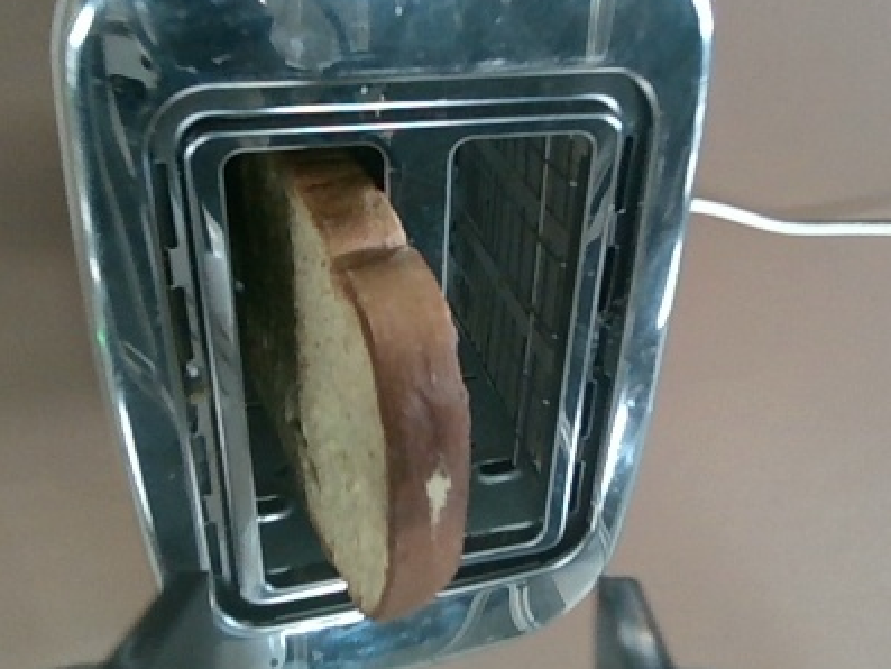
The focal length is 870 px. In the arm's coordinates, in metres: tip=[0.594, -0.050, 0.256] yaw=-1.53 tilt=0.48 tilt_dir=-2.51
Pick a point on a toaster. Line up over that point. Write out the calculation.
Toaster: at (353, 14)
Going straight down, the gripper lands at: (386, 527)
Offset right in the picture ≈ 0.009 m (measured in the arm's xy plane; from this camera angle, the point appears left of the landing spot)
Offset up in the picture ≈ 0.096 m
Picture right, in the arm's axes = (cos(yaw), sin(yaw)) = (cos(-1.53), sin(-1.53)) = (0.041, -0.999)
Picture up, in the arm's axes = (-sin(yaw), cos(yaw)) = (0.999, 0.041)
Move = offset right * picture right + offset up * picture up = 0.009 * (0.041, -0.999) + 0.096 * (0.999, 0.041) = (0.096, -0.005) m
New position = tip + move = (0.594, -0.050) + (0.096, -0.005) = (0.690, -0.055) m
Length of the move = sqrt(0.096^2 + (-0.005)^2) = 0.096 m
Already lined up (within 0.02 m)? 0.096 >= 0.02, so no
